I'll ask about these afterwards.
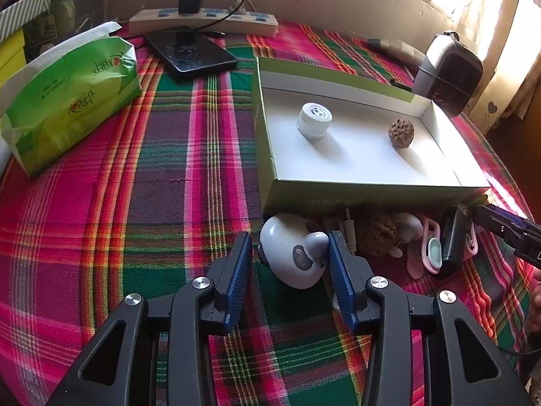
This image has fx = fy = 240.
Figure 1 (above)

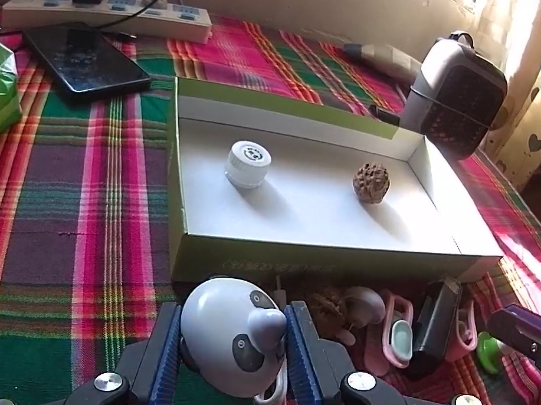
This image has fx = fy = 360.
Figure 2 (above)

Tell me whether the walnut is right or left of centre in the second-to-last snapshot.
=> right
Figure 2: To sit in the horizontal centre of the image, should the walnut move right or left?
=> left
